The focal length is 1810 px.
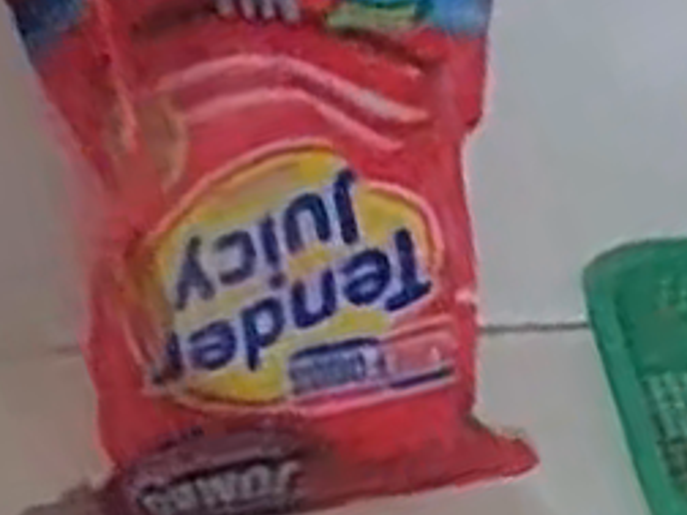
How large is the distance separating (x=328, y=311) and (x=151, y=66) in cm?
10.2

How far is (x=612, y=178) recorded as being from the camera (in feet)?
2.203

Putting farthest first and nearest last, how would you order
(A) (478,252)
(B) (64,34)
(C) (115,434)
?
(A) (478,252) → (C) (115,434) → (B) (64,34)

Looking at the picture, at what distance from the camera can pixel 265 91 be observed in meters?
0.602

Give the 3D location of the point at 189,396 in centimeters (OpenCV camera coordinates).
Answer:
(-5.2, 4.7, 61.6)

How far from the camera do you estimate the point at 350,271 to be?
0.623m

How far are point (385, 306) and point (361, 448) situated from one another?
2.17 inches

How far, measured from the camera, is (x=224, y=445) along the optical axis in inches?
24.65

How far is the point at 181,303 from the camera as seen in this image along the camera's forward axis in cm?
60.1

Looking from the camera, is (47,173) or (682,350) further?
(682,350)

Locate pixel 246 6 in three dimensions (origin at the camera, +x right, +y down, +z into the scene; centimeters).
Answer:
(-3.0, -8.0, 58.2)

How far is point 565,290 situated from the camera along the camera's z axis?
0.704 meters

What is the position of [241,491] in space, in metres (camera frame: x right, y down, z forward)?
(-0.035, 0.082, 0.635)

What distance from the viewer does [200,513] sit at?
0.635 meters

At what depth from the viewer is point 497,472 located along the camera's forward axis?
0.664 metres

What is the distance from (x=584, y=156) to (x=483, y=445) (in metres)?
0.113

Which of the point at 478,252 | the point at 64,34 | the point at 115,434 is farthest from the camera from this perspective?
the point at 478,252

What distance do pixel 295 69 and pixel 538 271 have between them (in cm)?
15.2

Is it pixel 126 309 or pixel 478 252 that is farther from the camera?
pixel 478 252

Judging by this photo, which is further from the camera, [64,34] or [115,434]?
[115,434]

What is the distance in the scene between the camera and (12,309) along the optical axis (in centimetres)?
68.2

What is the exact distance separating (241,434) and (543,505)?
0.405 ft
